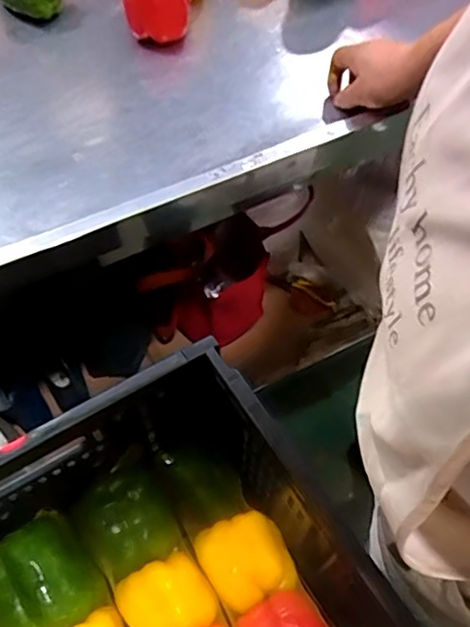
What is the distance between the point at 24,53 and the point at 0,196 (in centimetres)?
25.2

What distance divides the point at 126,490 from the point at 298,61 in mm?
569

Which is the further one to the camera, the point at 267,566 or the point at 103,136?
the point at 103,136

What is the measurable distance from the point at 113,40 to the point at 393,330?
678 millimetres

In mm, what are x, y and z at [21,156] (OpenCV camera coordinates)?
(-240, -172, 639)

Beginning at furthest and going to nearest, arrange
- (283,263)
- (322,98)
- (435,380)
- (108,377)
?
(283,263)
(108,377)
(322,98)
(435,380)

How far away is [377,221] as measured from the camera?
1076 millimetres

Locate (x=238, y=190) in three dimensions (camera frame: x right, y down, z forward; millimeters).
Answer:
(3, -128, 609)

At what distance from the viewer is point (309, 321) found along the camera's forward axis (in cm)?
117.2

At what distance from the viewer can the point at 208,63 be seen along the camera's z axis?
729mm

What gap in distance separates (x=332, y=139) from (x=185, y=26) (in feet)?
0.905

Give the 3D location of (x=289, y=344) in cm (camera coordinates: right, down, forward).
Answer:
(11.6, 7.1, 114.4)

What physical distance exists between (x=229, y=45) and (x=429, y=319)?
631mm

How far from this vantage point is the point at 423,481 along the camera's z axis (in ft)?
0.748

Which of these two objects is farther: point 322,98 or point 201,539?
point 322,98

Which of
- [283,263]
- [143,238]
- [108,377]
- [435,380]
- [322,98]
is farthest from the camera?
[283,263]

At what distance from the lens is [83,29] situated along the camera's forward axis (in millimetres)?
775

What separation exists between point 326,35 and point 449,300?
2.131 ft

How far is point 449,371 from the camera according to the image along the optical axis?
0.211 metres

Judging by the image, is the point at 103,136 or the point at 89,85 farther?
the point at 89,85

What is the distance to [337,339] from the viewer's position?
3.789 feet

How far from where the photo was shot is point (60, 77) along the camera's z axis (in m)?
0.734

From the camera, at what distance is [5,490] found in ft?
1.575
